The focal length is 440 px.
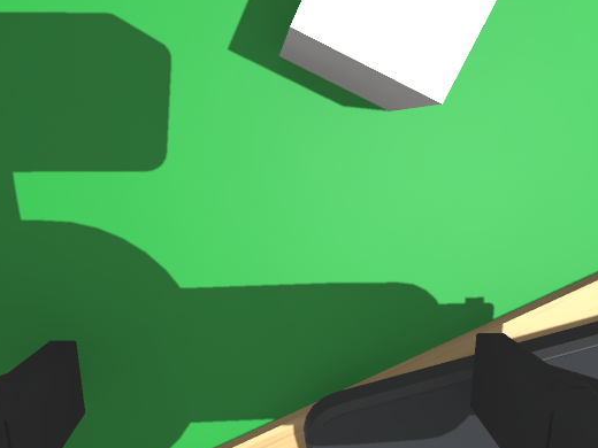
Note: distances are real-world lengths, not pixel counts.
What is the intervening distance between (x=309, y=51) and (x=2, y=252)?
8.4 centimetres

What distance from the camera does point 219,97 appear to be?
98 millimetres

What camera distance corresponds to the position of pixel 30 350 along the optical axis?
0.106m

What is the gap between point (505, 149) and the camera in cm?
10.8

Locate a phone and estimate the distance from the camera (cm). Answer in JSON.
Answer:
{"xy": [439, 430], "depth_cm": 11.0}

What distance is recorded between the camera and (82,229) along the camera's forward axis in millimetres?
101

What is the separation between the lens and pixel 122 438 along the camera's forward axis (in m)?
0.113

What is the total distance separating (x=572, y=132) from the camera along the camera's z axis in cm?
10.9

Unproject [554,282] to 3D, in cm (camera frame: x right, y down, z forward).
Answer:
(6.5, 1.5, 11.7)

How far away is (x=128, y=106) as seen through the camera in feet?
0.316

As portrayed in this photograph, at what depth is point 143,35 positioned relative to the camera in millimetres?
94

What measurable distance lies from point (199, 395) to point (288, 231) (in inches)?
1.94

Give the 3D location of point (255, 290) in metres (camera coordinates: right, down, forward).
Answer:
(-0.011, 0.016, 0.109)

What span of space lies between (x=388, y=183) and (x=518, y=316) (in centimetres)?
4.8

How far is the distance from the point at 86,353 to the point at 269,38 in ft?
0.289

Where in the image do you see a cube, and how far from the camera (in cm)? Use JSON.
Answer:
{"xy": [401, 2], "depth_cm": 7.2}
